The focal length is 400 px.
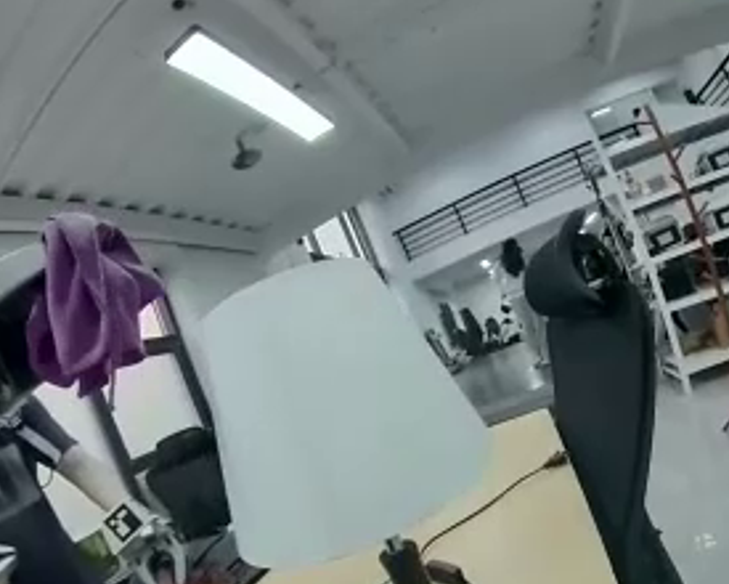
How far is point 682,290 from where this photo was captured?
2.655 metres

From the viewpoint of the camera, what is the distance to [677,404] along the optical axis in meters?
2.252

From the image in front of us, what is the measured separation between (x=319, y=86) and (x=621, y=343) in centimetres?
271.3

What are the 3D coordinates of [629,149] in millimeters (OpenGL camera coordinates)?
(1878, 1118, -2629)

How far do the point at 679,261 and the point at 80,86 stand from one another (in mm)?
4002

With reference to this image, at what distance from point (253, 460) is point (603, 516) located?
62.5 centimetres

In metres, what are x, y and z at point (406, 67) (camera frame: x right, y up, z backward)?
(0.289, 1.633, -2.855)

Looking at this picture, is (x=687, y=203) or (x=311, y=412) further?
(x=687, y=203)

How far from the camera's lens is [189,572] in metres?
0.622

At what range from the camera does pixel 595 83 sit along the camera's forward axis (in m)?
3.235

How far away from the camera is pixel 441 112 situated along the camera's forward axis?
3.590 meters

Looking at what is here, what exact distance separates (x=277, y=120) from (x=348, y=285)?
2.312 m

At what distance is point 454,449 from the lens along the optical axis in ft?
0.724

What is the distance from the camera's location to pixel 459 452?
0.221m

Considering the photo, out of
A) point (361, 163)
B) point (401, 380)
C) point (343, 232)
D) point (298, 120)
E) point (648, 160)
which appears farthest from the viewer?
point (343, 232)

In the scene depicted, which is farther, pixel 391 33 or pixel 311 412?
pixel 391 33

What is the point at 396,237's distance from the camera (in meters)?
5.494

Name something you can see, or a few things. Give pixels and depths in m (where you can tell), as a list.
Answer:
- cloth (91, 301)
- shade (322, 402): 0.216 m
- black chair (616, 391): 0.524 m
